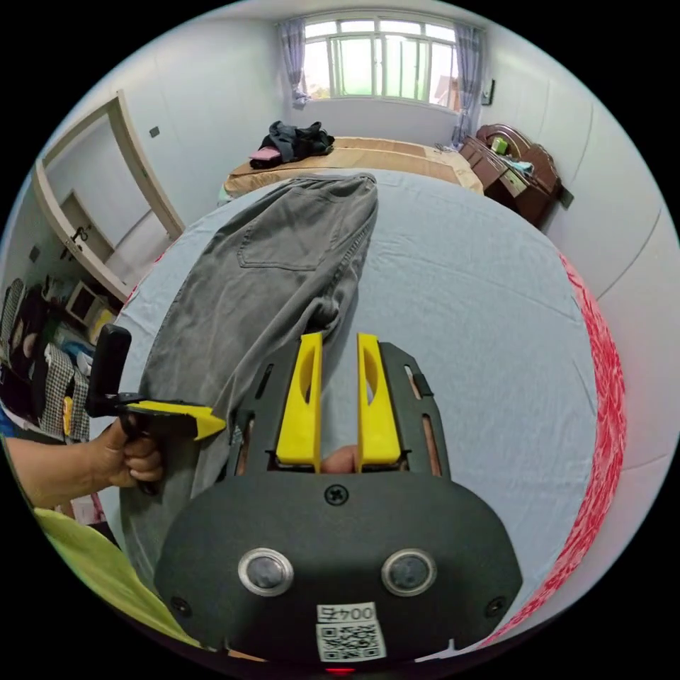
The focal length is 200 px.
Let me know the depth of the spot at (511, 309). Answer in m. About 0.331 metres.
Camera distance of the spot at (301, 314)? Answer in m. About 0.282 metres.
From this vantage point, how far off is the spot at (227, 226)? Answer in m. About 0.432 metres.
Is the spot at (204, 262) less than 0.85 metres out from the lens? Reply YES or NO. YES.
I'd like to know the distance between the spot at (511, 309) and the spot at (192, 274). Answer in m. About 0.753 metres.
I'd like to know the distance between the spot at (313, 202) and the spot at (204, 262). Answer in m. About 0.330 metres.
